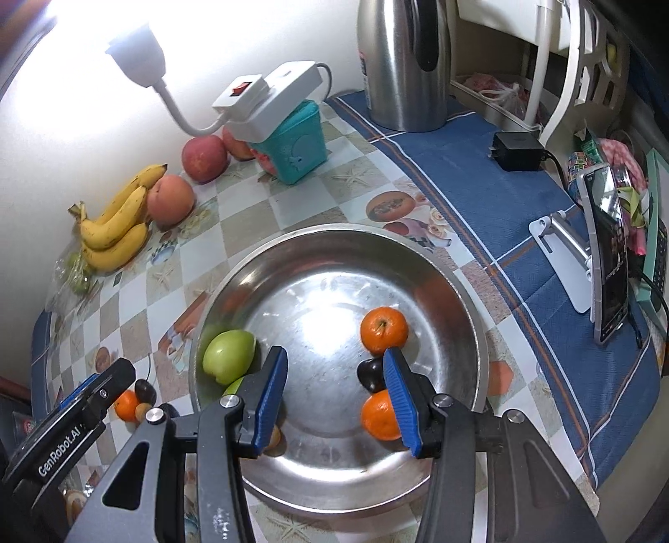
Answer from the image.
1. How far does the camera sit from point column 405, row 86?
Maybe 25.2 cm.
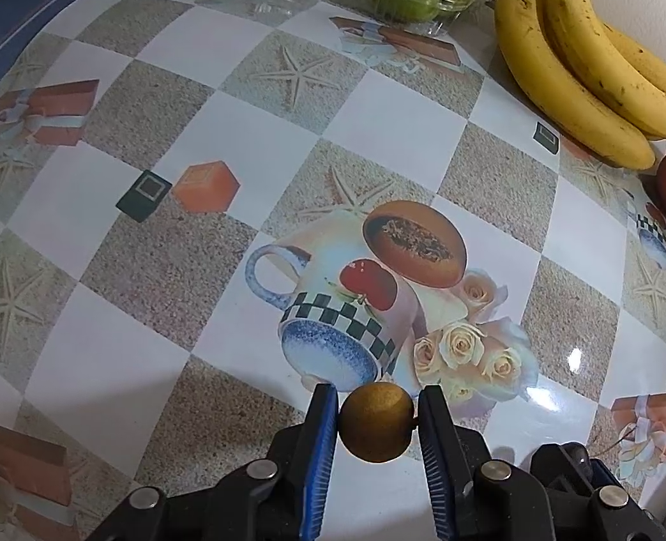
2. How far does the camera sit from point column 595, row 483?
Maybe 14.1 cm.
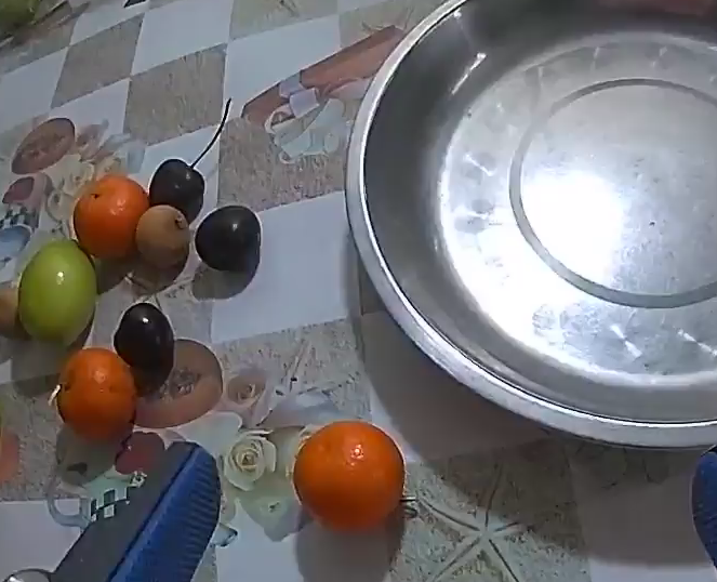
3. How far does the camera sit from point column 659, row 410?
Maybe 19.8 cm.
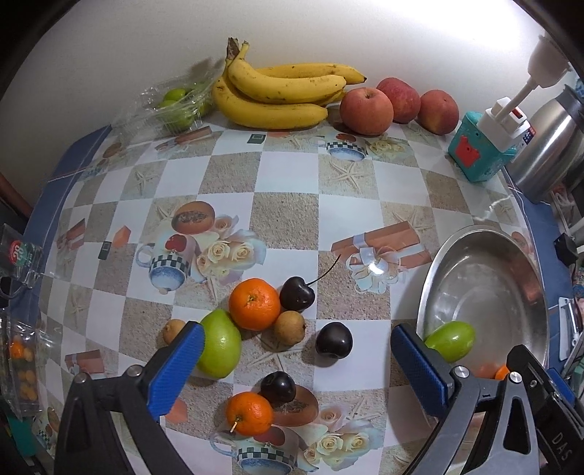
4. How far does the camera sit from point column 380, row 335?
Maybe 17.7 cm.
